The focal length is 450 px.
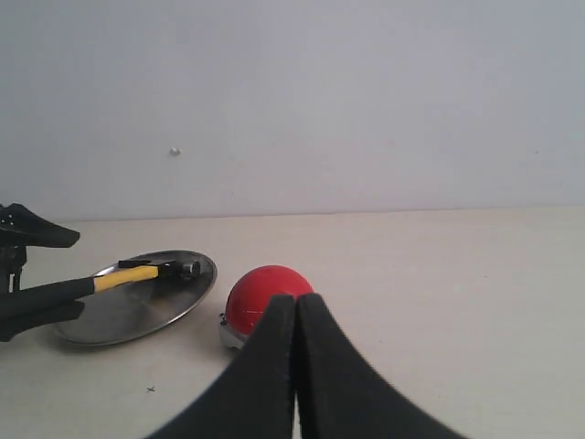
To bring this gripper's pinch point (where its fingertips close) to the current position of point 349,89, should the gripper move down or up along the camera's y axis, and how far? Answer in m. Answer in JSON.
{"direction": "up", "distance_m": 0.199}

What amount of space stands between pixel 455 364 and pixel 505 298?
0.12 meters

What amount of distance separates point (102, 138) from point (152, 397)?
1.815 feet

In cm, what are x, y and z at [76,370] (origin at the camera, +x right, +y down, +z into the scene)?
(-22.8, 17.9, 48.2)

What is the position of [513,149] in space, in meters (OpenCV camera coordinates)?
(0.310, -0.074, 0.634)

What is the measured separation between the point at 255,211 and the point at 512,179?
0.42 meters

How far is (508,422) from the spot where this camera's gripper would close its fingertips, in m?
0.30

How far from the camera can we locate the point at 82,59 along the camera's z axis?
0.77m

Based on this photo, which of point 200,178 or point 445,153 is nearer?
point 445,153

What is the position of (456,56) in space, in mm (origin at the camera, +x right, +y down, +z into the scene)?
(219, -193, 601)

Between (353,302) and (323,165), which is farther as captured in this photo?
(323,165)

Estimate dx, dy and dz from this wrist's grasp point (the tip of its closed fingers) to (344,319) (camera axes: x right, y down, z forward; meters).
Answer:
(0.055, 0.093, 0.366)

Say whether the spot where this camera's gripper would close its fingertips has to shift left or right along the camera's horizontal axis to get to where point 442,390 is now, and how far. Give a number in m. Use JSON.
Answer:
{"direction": "right", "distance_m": 0.124}

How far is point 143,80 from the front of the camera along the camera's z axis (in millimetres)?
755

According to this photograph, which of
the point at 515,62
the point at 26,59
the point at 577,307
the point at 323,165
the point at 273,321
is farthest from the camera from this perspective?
the point at 26,59

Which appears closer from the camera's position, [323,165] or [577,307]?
[577,307]

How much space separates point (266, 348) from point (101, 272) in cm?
63.5

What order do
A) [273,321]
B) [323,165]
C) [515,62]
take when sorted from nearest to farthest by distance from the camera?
[273,321] < [515,62] < [323,165]

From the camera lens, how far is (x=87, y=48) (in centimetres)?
75.9

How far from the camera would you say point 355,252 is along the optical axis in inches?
24.46

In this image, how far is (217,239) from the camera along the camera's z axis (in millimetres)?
741

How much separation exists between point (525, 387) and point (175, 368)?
31.9 centimetres

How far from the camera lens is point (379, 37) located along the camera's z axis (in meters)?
0.62

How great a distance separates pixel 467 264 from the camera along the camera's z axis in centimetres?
54.9

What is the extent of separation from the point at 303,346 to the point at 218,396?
2.5 centimetres

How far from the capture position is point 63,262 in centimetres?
75.4

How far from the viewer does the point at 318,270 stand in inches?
23.33
